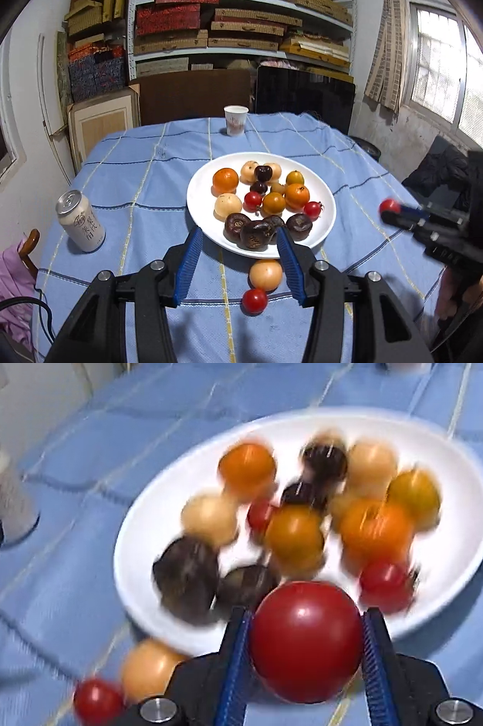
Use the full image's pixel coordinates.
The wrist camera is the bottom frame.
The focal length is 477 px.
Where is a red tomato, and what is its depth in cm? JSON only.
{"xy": [305, 642], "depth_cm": 10.9}
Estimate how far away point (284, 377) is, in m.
0.603
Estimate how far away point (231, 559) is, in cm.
32.5
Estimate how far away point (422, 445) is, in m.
0.359
